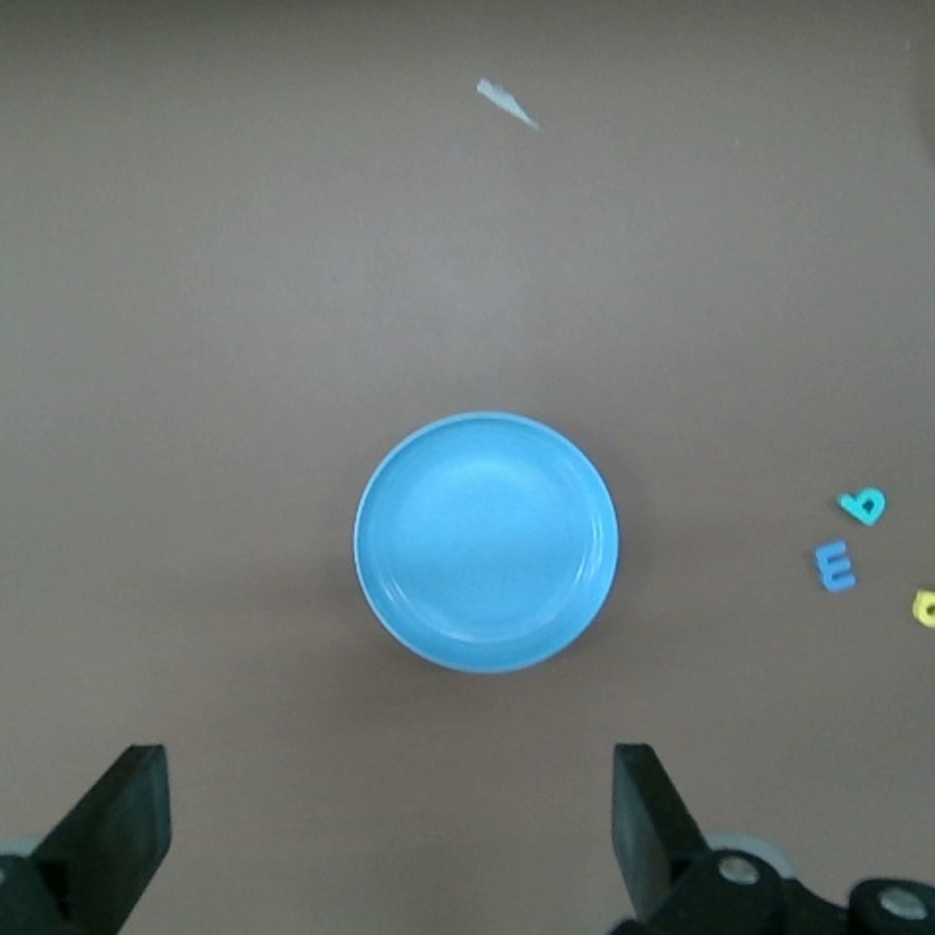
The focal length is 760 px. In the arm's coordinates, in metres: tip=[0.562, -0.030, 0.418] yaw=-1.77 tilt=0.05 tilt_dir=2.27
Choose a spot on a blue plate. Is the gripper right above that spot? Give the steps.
Blue plate: pixel (486, 544)
Going straight down, the gripper lands at: (446, 485)
Offset right in the picture: about 0.030 m
Offset up in the picture: about -0.047 m
Picture right, in the arm's axes = (cos(yaw), sin(yaw)) = (cos(-1.77), sin(-1.77)) = (-0.198, -0.980)
Picture up, in the arm's axes = (-sin(yaw), cos(yaw)) = (0.980, -0.198)
Move = offset right * picture right + offset up * picture up = 0.030 * (-0.198, -0.980) + (-0.047) * (0.980, -0.198) = (-0.052, -0.020) m
New position = tip + move = (0.562, -0.030) + (-0.052, -0.020) = (0.510, -0.050) m
Length of the move = sqrt((-0.052)^2 + (-0.020)^2) = 0.056 m
Lined up (within 0.02 m)? 0.056 >= 0.02, so no
